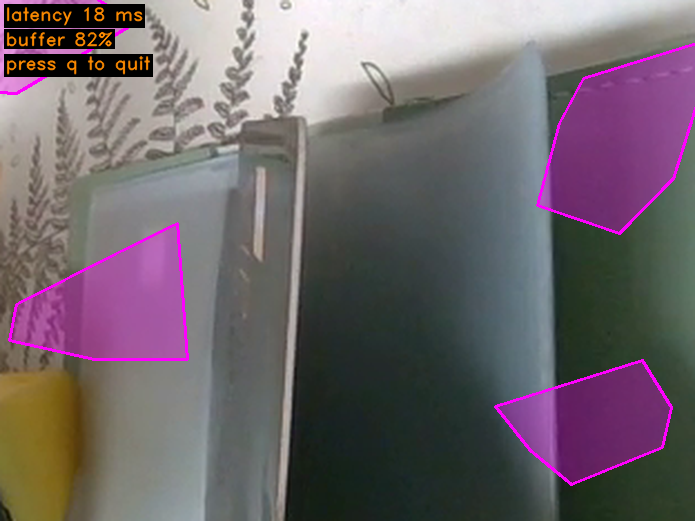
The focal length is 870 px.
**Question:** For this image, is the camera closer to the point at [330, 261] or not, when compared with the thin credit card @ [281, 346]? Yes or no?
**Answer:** no

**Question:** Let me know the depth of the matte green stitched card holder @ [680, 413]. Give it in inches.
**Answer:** 3.5 inches

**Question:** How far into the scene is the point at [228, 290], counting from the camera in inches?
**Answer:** 5.3 inches

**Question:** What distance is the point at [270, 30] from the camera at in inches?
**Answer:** 6.4 inches

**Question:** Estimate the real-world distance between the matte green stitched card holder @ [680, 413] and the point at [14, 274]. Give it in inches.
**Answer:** 7.9 inches

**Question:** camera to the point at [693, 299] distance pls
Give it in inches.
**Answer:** 3.5 inches

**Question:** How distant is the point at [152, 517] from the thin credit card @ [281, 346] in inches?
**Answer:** 2.7 inches

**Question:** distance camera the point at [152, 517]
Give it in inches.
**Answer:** 5.9 inches

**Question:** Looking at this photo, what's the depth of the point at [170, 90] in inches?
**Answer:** 7.4 inches

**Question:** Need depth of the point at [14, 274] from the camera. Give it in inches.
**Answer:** 9.5 inches

